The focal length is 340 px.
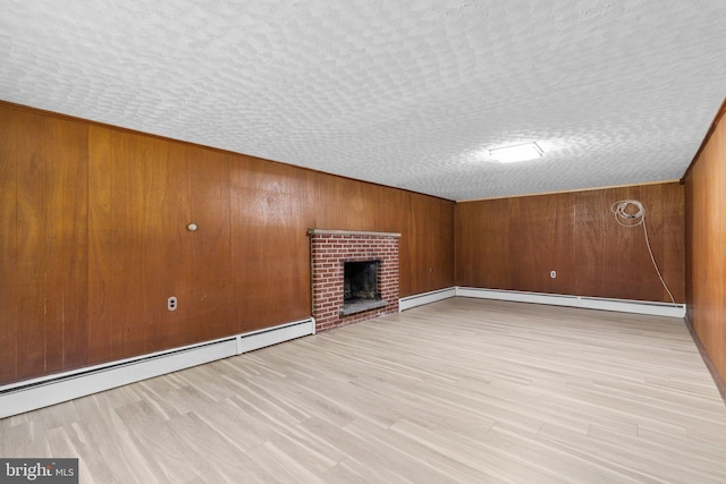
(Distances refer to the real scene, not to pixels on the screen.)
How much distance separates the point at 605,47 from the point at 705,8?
1.12ft

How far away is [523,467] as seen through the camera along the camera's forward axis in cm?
169

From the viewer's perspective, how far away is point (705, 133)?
9.30 ft

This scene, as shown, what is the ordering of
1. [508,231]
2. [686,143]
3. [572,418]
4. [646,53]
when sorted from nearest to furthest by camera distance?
[646,53] < [572,418] < [686,143] < [508,231]

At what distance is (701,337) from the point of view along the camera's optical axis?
3512mm

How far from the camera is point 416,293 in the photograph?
20.0ft

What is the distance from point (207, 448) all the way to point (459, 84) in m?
2.57

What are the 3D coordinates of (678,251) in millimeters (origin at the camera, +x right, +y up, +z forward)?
(4719, -136, 5004)

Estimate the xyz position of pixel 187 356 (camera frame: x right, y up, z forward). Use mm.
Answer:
(-1629, -1065, 3113)

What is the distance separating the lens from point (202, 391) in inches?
103

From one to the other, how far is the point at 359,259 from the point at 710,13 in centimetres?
400

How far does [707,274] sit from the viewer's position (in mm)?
3082

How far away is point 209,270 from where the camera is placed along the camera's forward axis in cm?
330

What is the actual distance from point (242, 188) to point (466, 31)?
275 cm

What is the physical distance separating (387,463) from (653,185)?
593 centimetres

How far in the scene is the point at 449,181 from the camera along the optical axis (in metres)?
5.15

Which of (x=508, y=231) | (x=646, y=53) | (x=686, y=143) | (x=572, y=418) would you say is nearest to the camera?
(x=646, y=53)

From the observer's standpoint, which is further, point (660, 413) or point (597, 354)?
point (597, 354)

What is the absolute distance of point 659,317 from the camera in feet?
16.4

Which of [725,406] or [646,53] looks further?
[725,406]

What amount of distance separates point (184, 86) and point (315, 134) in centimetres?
112

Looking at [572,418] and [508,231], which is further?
[508,231]

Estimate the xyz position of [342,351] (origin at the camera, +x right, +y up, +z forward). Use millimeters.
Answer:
(-223, -1171, 3566)
